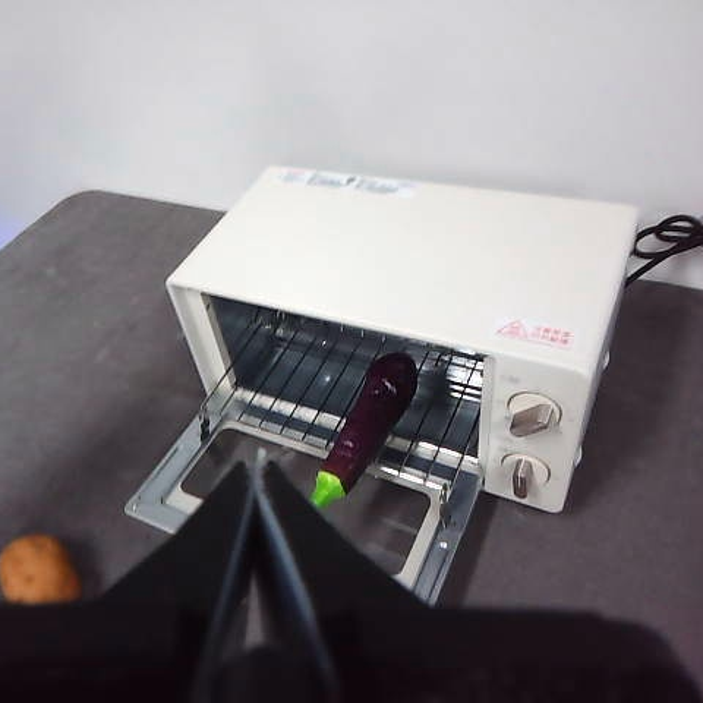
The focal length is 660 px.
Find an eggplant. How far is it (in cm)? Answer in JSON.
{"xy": [390, 381], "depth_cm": 57.9}
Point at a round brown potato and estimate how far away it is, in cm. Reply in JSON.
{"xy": [35, 570], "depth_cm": 57.7}
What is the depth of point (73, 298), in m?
0.945
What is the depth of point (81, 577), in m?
0.626
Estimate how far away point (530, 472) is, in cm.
53.7
